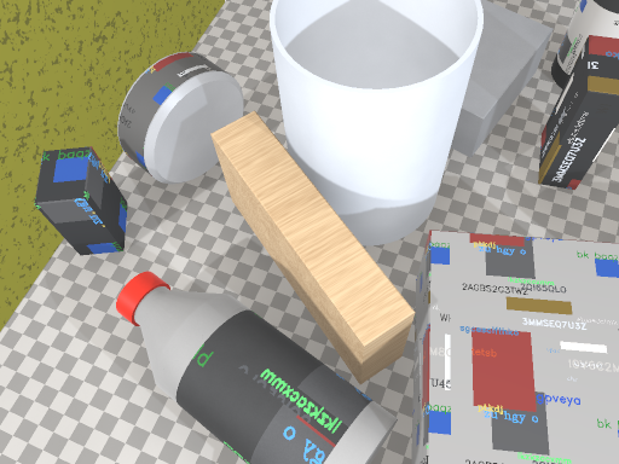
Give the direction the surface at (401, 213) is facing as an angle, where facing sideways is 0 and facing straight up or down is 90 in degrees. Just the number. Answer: 0
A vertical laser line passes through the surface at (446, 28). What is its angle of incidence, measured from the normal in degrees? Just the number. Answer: 90
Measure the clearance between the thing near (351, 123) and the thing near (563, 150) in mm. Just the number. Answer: 68
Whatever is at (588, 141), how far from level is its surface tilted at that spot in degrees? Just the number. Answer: 90
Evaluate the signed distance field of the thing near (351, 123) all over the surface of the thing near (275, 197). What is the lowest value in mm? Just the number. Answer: 4
